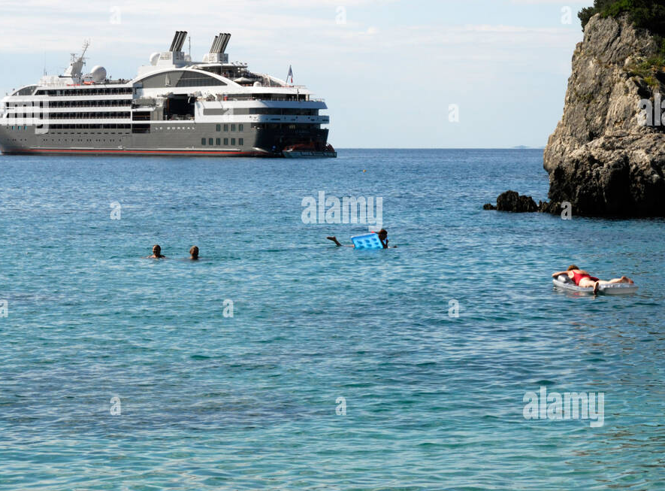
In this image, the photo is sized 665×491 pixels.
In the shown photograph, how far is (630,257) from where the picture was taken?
3897cm

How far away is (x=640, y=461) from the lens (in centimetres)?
1382

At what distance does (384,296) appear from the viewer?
99.4ft

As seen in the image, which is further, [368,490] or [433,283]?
[433,283]

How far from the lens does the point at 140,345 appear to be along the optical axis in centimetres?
2237

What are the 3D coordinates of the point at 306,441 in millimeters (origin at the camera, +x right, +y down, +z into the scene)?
(-418, 3118, 14689)

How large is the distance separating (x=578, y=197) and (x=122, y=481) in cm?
5003

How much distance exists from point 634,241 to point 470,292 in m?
16.9

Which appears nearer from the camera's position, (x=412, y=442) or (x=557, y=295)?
(x=412, y=442)

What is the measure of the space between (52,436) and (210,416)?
106 inches

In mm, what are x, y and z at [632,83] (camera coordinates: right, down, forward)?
(22840, -12362, 70161)

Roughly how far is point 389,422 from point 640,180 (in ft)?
149

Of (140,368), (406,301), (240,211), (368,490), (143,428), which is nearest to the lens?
(368,490)

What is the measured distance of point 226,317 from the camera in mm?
26389

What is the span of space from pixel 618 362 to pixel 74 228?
1597 inches

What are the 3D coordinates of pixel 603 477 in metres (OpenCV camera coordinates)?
(3.85, 3.30, 13.11)

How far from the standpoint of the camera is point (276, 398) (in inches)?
684

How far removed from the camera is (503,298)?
96.5 ft

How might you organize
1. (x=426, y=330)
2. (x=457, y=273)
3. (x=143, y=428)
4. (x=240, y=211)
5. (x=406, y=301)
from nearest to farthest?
(x=143, y=428) → (x=426, y=330) → (x=406, y=301) → (x=457, y=273) → (x=240, y=211)

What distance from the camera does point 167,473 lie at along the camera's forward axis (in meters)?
13.1

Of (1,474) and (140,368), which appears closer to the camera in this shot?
(1,474)

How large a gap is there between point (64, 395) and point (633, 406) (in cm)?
1057

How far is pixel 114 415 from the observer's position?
52.6 feet
